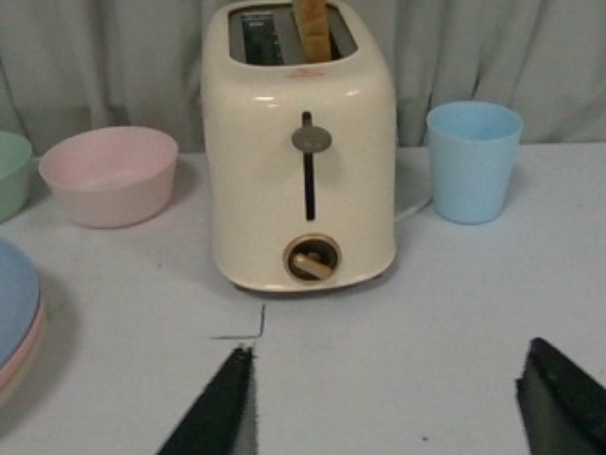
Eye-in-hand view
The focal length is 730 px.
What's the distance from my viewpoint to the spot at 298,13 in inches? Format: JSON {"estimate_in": 20.4}
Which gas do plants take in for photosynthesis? Carbon dioxide
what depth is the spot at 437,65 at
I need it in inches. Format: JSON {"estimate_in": 26.1}
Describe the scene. A cream toaster with a slice of bread sticking out stands on a white surface in front of a grey curtain. A pink bowl and part of a green one are to its left, a light blue cup is to its right, and some stacked plates show at the left edge. Two dark gripper fingers reach in from the bottom.
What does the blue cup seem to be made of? Plastic
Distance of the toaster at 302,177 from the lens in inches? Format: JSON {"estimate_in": 18.4}
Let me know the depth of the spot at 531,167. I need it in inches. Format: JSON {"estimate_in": 27.1}
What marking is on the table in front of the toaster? Dark lines forming a corner
